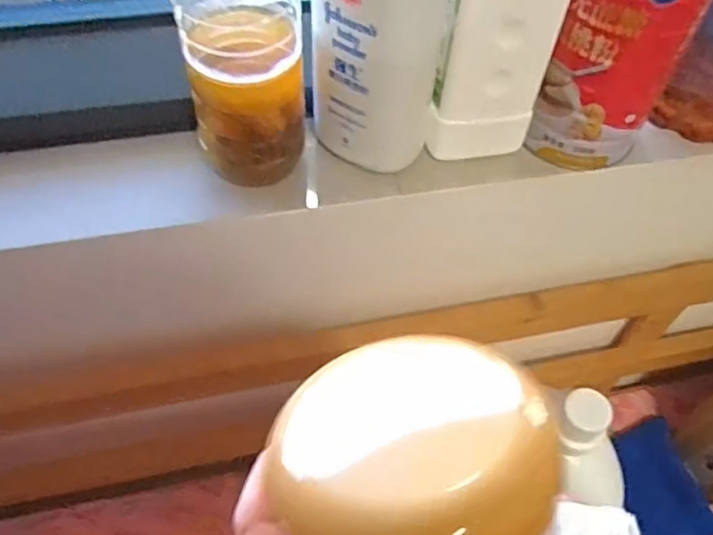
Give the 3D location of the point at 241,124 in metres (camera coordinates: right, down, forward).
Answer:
(-0.080, -0.094, 0.451)

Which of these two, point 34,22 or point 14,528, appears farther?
point 14,528

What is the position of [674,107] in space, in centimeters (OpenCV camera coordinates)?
(25.4, -12.2, 53.0)

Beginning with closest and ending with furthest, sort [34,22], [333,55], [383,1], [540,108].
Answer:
[383,1] < [333,55] < [540,108] < [34,22]

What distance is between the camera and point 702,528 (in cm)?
73.6

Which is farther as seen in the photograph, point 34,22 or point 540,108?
point 34,22

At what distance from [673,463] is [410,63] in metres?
0.628

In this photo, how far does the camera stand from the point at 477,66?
0.448 m

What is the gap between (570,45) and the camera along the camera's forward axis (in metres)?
0.450

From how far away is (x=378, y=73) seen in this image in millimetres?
432

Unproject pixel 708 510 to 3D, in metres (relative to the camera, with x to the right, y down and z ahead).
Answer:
(0.444, 0.308, 0.750)

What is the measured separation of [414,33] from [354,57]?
42mm

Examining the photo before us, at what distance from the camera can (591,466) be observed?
1.996ft

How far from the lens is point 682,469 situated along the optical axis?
2.525 ft

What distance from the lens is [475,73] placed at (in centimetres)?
45.2

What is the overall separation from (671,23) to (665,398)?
637mm

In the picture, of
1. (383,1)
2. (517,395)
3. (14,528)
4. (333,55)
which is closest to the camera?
(517,395)

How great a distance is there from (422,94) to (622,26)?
5.13 inches

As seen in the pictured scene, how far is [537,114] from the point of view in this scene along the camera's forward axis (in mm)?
500

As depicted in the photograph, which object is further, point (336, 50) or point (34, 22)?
point (34, 22)

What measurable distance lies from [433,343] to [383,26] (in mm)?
249

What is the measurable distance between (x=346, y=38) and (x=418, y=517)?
332 millimetres

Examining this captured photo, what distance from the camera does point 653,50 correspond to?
0.444 m
